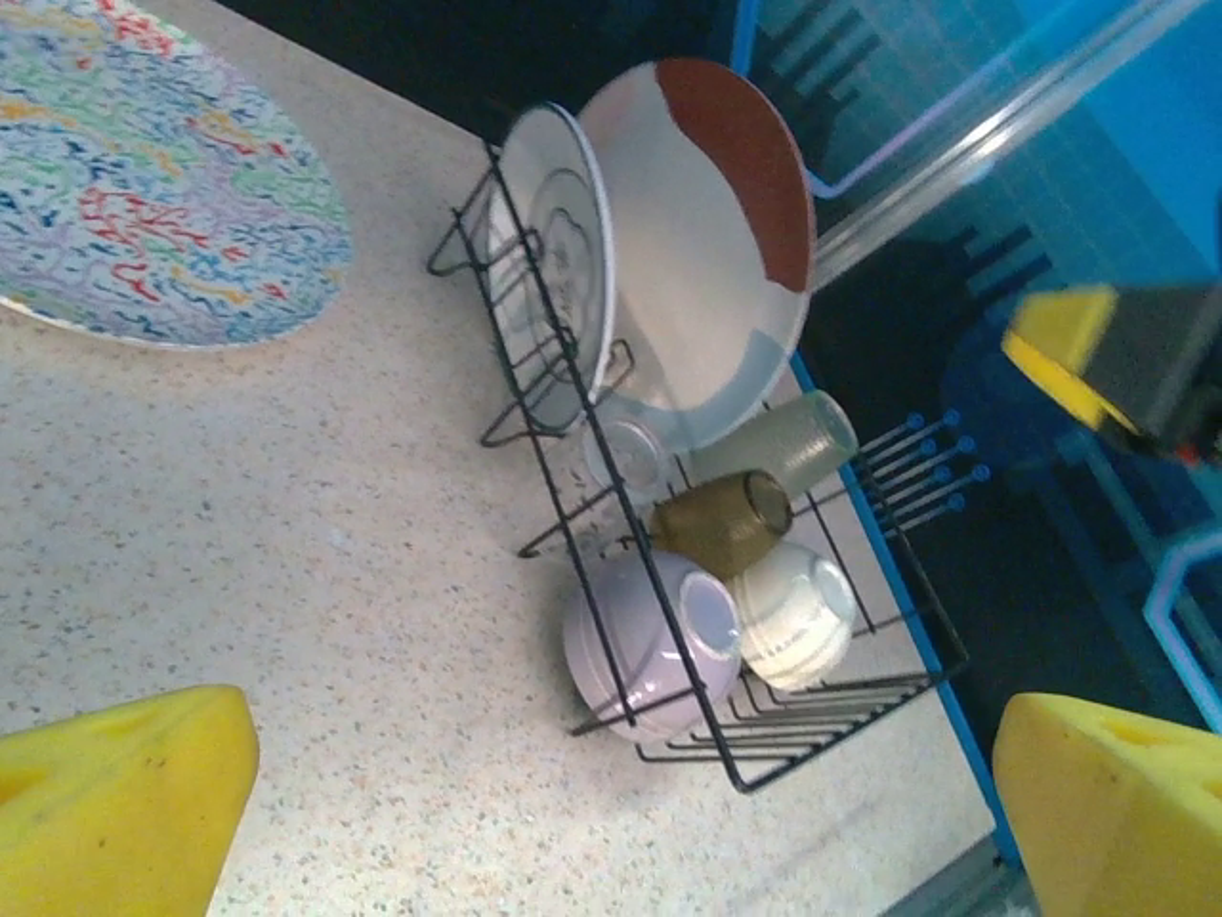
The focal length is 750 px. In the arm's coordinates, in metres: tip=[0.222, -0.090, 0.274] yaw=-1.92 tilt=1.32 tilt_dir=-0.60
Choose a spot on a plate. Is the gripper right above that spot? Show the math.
Plate: pixel (548, 167)
Going straight down, the gripper lands: below the image
Offset right in the image ≈ 0.052 m
Offset up in the image ≈ 0.416 m
Image right, in the arm's axes = (cos(yaw), sin(yaw)) = (cos(-1.92), sin(-1.92)) = (-0.342, -0.940)
Image up, in the arm's axes = (-sin(yaw), cos(yaw)) = (0.940, -0.342)
Move = offset right * image right + offset up * image up = 0.052 * (-0.342, -0.940) + 0.416 * (0.940, -0.342) = (0.373, -0.191) m
Target = tip + move = (0.222, -0.090) + (0.373, -0.191) = (0.595, -0.281) m
Distance to move = sqrt(0.373^2 + (-0.191)^2) = 0.419 m
Lined up (within 0.02 m)? 0.419 >= 0.02, so no
